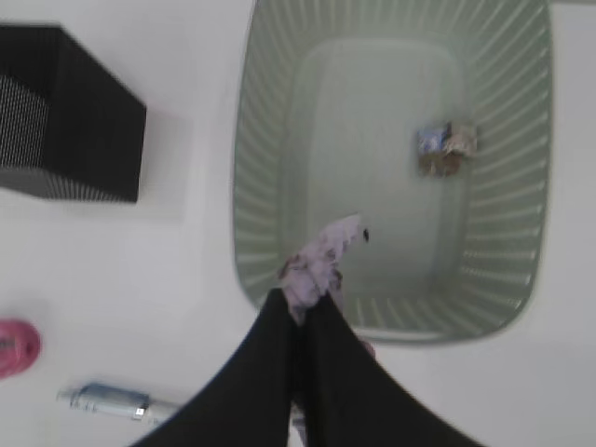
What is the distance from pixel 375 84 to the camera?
331 millimetres

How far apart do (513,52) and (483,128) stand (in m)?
0.051

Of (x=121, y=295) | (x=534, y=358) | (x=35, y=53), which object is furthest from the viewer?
(x=121, y=295)

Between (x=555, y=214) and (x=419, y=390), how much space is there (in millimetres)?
148

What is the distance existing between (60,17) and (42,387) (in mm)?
274

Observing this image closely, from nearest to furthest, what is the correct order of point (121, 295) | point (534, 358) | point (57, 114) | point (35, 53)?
point (57, 114)
point (35, 53)
point (534, 358)
point (121, 295)

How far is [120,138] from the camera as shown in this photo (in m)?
0.304

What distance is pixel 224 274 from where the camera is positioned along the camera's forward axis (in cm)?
32.1

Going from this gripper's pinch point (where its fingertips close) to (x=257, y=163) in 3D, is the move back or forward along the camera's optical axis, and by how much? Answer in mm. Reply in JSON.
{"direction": "forward", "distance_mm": 160}

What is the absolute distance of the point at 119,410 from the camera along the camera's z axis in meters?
0.304

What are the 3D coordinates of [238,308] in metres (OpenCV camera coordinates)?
(-0.043, 0.071, 0.317)

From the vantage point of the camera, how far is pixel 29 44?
0.813ft

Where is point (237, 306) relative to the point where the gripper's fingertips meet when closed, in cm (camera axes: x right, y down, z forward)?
(-4.2, 4.4, 19.6)

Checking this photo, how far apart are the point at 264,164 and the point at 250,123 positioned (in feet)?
0.119

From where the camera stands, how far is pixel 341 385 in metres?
0.075

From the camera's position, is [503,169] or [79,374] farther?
[79,374]

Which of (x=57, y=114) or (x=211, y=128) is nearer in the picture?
(x=57, y=114)

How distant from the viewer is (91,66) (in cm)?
26.2

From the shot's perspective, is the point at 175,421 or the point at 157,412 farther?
the point at 157,412

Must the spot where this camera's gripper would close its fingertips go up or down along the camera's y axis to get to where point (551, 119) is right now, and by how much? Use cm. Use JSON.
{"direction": "up", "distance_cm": 6.8}

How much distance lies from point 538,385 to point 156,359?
25.2 centimetres

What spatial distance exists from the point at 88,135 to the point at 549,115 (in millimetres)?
249

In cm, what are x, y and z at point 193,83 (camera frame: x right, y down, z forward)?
(-8.0, -9.1, 34.1)

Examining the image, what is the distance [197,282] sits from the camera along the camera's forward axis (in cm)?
32.1

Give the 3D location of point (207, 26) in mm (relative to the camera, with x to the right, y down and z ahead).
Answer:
(-70, -135, 345)

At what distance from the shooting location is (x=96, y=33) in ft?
1.150

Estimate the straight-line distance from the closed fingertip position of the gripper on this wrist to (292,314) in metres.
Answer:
0.019
